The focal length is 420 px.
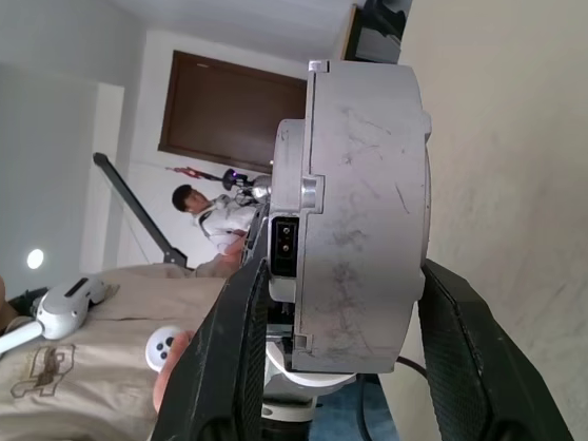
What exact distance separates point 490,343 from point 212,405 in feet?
0.157

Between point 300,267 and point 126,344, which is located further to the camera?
point 126,344

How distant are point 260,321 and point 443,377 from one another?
0.120ft

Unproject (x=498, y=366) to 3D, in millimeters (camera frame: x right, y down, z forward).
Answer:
(34, 24, 69)

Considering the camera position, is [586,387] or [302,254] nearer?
[302,254]

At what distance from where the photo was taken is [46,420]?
1.706 ft

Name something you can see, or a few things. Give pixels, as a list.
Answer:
- scratched wall (530,127)

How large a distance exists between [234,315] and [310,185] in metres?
0.029

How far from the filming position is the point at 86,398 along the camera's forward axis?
21.52 inches

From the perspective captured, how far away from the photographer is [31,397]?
541mm

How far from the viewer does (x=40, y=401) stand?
1.759ft

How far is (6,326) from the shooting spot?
0.651 metres

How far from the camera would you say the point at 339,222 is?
0.268 ft

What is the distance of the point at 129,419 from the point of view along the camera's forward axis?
1.774 feet

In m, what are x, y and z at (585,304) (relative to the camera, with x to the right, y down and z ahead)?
(0.136, 0.039, 0.194)

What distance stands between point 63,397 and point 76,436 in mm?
57

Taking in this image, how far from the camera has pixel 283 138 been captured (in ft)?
0.334

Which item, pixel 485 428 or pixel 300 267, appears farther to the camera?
pixel 300 267
